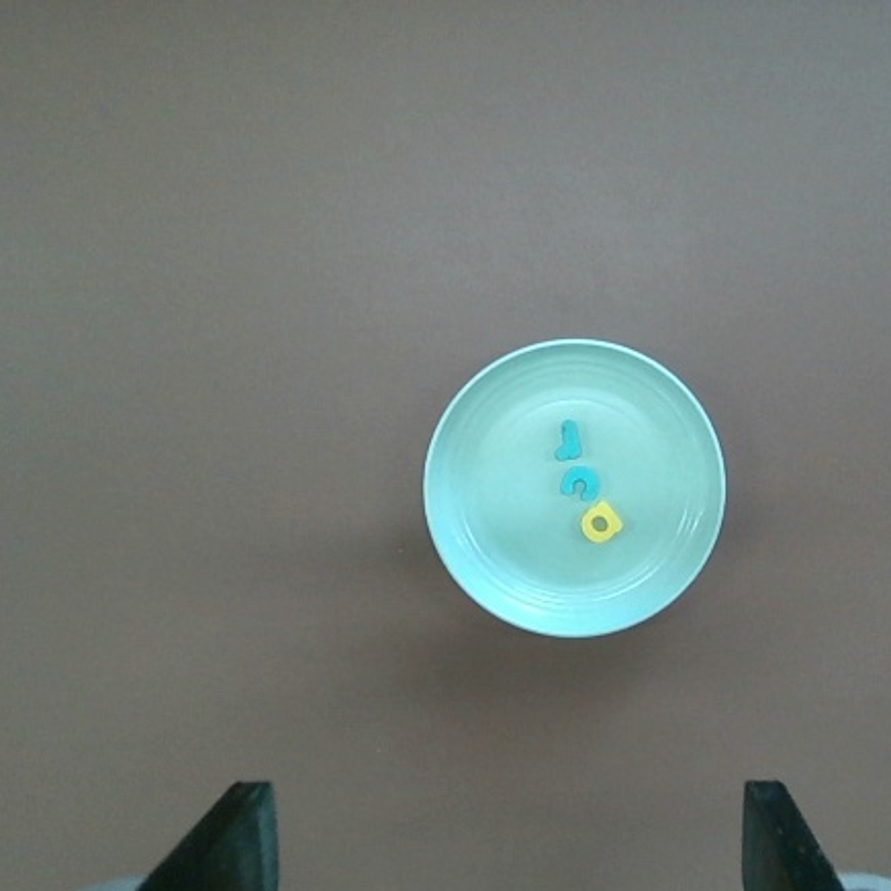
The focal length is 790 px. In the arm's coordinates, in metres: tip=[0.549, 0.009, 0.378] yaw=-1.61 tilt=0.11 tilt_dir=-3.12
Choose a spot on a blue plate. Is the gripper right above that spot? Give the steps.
Blue plate: at (507, 499)
Spot straight below the gripper: (542, 481)
Gap right in the picture: about -0.025 m
Gap up in the picture: about -0.012 m
Picture right, in the arm's axes = (cos(yaw), sin(yaw)) = (cos(-1.61), sin(-1.61)) = (-0.039, -0.999)
Picture up, in the arm's axes = (-sin(yaw), cos(yaw)) = (0.999, -0.039)
Move = gap right * picture right + gap up * picture up = -0.025 * (-0.039, -0.999) + (-0.012) * (0.999, -0.039) = (-0.011, 0.025) m
Target = tip + move = (0.549, 0.009) + (-0.011, 0.025) = (0.538, 0.034) m
Length of the move = sqrt((-0.011)^2 + 0.025^2) = 0.027 m
Lined up (within 0.02 m)? 0.027 >= 0.02, so no
